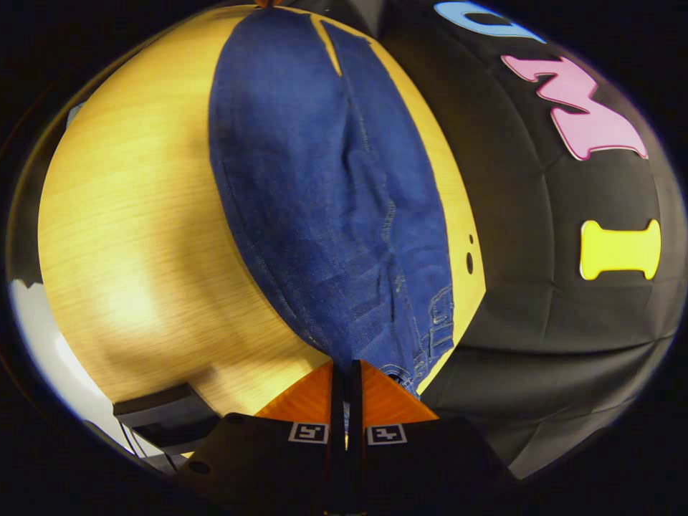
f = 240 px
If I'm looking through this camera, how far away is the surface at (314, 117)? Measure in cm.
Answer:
~17.6 centimetres
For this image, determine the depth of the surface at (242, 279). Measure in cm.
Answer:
~13.4 centimetres
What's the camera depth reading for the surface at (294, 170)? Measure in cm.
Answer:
~15.6 centimetres
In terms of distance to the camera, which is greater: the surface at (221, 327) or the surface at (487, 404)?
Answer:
the surface at (487, 404)
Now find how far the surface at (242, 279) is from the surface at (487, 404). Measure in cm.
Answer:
~70.4 centimetres
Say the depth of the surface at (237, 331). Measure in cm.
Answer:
~12.6 centimetres
